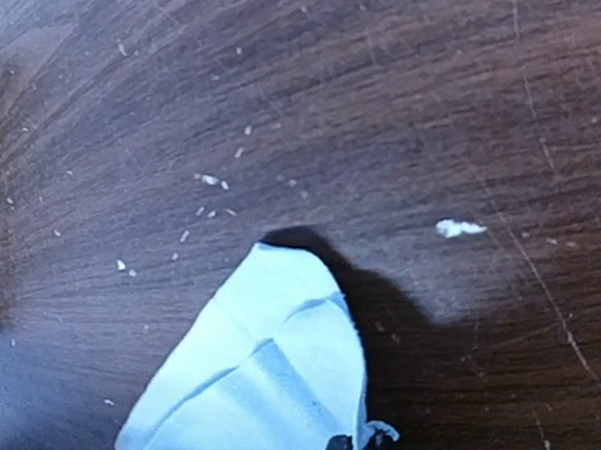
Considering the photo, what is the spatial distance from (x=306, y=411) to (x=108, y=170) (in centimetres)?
9.1

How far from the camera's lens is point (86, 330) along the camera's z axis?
0.162 meters

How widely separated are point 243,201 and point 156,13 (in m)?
0.060

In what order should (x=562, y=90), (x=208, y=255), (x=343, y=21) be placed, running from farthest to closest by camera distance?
(x=208, y=255), (x=343, y=21), (x=562, y=90)

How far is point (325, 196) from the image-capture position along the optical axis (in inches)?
3.96

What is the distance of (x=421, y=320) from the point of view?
9.3cm

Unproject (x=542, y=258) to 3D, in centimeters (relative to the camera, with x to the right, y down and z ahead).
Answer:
(4.4, 0.7, 7.9)

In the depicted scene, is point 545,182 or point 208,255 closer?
point 545,182

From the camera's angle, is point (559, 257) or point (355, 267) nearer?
point (559, 257)

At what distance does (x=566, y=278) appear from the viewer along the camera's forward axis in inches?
3.02

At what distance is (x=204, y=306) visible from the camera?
4.94 inches

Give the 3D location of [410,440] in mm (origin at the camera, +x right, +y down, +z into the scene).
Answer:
(24, 50, 99)

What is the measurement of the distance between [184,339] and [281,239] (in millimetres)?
46

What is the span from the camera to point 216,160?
0.115 metres

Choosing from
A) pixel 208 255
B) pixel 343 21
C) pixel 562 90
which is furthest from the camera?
pixel 208 255

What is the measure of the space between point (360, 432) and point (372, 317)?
2.5 cm

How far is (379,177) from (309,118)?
0.020 metres

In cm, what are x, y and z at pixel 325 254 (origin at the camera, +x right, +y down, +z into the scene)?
(0.5, 0.6, 10.3)

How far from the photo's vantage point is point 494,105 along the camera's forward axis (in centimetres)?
7.9

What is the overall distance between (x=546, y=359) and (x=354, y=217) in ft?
0.159

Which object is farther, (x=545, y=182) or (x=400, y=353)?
(x=400, y=353)

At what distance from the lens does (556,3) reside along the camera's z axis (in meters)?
0.069

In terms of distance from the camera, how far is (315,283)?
0.338 feet
